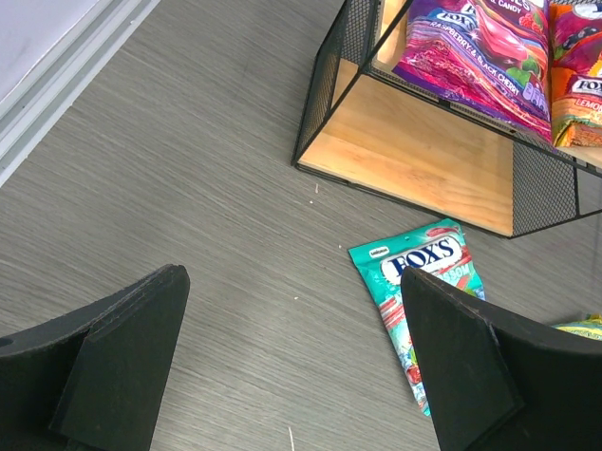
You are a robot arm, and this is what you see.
Input: Would you say point 307,157 lies more than 510 mm from where the camera is? (yes/no)
Output: No
Input: camera to point 125,131 distance pls
Give it in mm.
Output: Around 347 mm
Input: Distance, point 307,157 to point 490,233? Give it in mm.
Output: Around 255 mm
Input: Estimate the camera's range to point 476,384. Give it in mm.
Output: Around 88 mm
Input: Which is closer to where the photo was taken from, point 64,67 or point 490,233?
Output: Point 64,67
Input: So how far is point 476,384 from point 339,294? Give it in mm.
Output: Around 287 mm
Input: Is point 457,56 nearer to the point the photo was taken from than point 339,294? (yes/no)
Output: Yes
